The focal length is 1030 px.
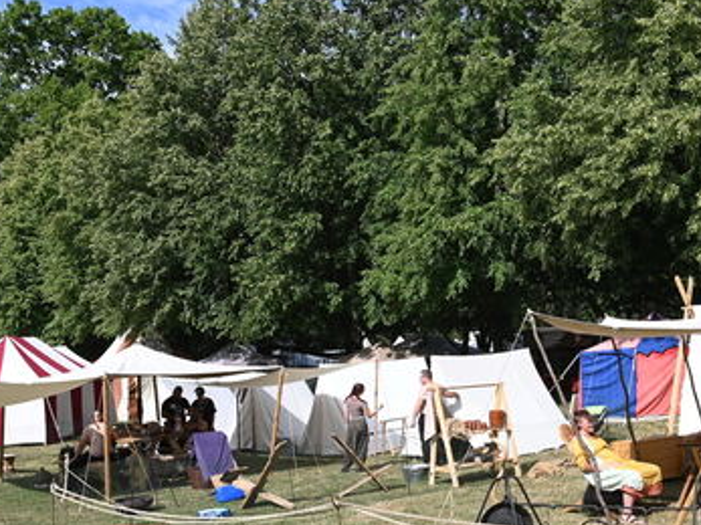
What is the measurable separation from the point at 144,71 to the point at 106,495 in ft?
56.0

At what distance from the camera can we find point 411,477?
12994 millimetres

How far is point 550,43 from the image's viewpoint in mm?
20582

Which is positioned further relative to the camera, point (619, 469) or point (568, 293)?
point (568, 293)

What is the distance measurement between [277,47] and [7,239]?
15908mm

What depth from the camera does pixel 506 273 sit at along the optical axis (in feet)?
70.8

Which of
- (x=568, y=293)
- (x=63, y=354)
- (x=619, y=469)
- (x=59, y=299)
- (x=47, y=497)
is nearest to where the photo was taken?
(x=619, y=469)

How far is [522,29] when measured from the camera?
73.1 ft

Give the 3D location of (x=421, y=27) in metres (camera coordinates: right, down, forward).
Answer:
(1.62, -5.34, 23.39)

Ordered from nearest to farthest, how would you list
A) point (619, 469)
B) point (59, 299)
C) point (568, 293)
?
point (619, 469) → point (568, 293) → point (59, 299)

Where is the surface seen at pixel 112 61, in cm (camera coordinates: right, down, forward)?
(-955, -811, 4285)

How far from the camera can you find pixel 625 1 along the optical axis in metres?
18.6

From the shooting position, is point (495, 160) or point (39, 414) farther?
point (39, 414)

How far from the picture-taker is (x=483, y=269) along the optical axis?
2229 centimetres

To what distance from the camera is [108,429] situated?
13383mm

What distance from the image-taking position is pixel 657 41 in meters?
16.7

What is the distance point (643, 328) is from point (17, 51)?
1608 inches

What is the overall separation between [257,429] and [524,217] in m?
6.61

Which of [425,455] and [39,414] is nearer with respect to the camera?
[425,455]

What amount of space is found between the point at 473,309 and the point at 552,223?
4.62 metres

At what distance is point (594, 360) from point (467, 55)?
285 inches

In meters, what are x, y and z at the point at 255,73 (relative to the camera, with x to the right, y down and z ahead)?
(-2.25, -4.54, 25.17)

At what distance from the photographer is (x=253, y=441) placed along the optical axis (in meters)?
20.0
